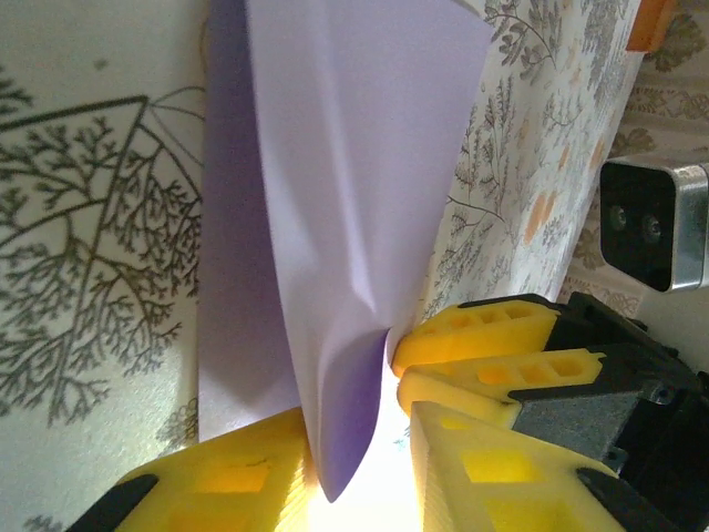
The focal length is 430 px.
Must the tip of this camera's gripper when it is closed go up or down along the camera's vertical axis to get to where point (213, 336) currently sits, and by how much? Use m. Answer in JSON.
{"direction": "up", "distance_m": 0.021}

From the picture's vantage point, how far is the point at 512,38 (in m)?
0.157

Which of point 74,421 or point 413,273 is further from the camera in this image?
point 413,273

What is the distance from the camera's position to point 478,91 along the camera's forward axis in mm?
147

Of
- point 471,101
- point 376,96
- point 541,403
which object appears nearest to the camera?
point 376,96

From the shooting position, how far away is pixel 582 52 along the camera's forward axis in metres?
0.254

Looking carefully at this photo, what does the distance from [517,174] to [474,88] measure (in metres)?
0.093

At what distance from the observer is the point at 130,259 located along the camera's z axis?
63 millimetres

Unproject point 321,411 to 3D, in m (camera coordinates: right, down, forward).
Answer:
(-0.009, 0.035, 0.105)

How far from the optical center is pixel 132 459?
7.6 cm

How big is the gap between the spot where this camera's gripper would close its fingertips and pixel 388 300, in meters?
0.051

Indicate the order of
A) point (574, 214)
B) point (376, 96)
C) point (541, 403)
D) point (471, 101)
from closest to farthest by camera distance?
point (376, 96), point (541, 403), point (471, 101), point (574, 214)

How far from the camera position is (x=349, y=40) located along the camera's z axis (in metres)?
0.087

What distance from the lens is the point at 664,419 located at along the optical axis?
13.2 centimetres

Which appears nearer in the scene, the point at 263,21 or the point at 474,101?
the point at 263,21

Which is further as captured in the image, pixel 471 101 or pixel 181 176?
pixel 471 101

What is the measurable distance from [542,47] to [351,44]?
13.9 cm

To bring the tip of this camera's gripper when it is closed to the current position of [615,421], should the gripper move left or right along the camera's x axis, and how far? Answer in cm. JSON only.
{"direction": "right", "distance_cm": 7.3}

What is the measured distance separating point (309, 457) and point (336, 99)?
0.071 m

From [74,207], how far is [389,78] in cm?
7.5

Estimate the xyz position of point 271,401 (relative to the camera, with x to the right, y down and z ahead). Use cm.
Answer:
(-2.1, 3.4, 10.7)

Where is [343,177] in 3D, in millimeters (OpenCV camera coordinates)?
(-3, -20, 100)

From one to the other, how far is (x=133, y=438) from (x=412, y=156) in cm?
9.6

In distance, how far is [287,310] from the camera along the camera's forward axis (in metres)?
0.096

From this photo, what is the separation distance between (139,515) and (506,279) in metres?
0.271

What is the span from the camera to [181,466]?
0.220ft

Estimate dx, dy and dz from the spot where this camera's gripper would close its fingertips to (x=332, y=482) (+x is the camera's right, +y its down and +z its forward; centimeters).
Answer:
(-0.8, 1.8, 1.0)
